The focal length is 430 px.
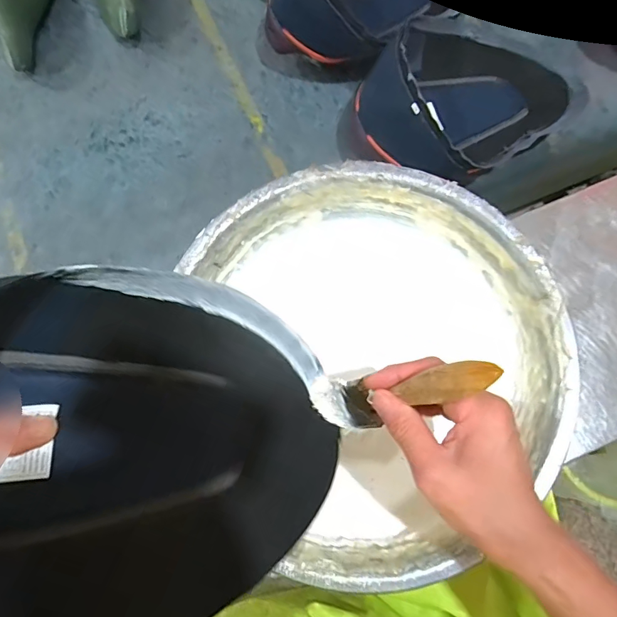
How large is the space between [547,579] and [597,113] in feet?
1.811

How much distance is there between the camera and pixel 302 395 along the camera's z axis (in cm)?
31.6

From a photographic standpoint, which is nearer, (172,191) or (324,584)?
(324,584)

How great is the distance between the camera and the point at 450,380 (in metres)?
0.236

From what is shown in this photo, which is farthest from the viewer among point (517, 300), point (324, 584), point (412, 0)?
point (412, 0)

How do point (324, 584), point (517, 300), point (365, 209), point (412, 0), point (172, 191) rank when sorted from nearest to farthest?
point (324, 584), point (517, 300), point (365, 209), point (172, 191), point (412, 0)

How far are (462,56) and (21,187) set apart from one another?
0.566 m

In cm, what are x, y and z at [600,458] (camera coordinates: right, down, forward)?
(62.8, 32.2, 92.3)

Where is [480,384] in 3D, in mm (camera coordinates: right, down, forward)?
(90, 39, 224)

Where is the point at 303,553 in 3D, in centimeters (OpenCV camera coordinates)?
(-0.3, 18.1, 31.7)

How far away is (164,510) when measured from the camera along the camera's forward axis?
0.807ft

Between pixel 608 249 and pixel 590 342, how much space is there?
0.355 feet

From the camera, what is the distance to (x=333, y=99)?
0.553 m

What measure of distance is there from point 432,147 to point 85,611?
17.53 inches

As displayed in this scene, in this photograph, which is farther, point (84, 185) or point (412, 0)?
point (412, 0)

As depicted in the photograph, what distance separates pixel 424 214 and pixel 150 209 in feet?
1.071

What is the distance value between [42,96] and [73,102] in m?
0.041

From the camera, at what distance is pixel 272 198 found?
1.246 ft

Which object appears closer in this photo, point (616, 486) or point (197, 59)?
point (197, 59)

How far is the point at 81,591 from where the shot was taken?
20.8 centimetres

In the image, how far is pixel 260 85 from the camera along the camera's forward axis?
0.563 m

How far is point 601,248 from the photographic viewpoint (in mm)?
458

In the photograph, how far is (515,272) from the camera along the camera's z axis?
368 mm
